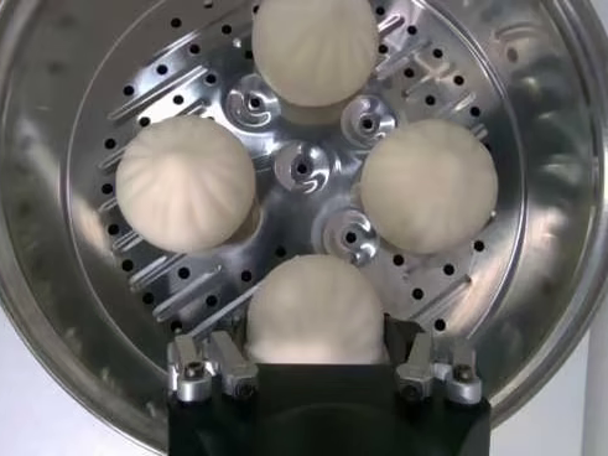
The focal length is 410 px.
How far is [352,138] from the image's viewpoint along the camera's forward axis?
0.26 m

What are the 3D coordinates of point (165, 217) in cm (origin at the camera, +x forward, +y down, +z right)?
(21.5, -0.5, -7.3)

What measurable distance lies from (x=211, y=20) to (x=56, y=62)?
0.10 meters

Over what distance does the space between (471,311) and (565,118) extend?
0.12 meters

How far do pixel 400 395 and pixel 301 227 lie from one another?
0.12 m

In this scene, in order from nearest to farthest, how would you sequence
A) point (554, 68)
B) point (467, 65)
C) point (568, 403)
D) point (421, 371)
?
point (421, 371) < point (554, 68) < point (467, 65) < point (568, 403)

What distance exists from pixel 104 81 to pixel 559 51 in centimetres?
25.2

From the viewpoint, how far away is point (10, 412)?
13.86 inches

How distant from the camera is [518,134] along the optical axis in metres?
0.25

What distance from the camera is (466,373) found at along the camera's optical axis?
15.2 cm

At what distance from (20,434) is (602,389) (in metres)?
0.53

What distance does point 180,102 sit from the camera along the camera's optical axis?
25.5 cm

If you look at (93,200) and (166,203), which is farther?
(93,200)

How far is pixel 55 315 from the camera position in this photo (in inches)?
7.09

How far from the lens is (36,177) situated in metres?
0.21

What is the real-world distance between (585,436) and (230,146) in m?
0.41

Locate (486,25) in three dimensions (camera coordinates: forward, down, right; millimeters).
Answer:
(251, -122, 110)

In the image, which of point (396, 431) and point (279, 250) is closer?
point (396, 431)

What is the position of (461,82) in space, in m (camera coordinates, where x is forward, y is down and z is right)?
(0.268, -0.094, 0.102)

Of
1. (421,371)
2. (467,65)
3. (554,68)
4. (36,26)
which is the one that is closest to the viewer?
(421,371)

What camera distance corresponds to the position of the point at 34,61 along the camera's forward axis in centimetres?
19.9

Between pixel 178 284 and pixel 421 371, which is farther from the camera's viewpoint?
pixel 178 284

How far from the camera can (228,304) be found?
0.783 ft
